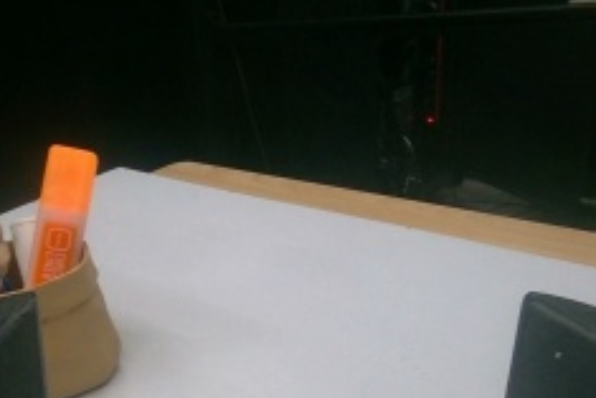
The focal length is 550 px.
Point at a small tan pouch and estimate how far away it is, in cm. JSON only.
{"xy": [82, 340], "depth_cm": 30.0}
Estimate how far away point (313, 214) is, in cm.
50.1
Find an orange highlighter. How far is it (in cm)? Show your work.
Location: (69, 163)
Edges: (36, 213), (84, 221)
Size in pixels = sqrt((84 - 36)**2 + (221 - 213)**2) = 49 px
True size ~ 2.6 cm
Distance from the camera = focal length * true size / size in pixels = 550 * 2.6 / 49 = 29.2 cm
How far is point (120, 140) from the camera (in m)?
1.408
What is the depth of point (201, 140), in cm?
156.9
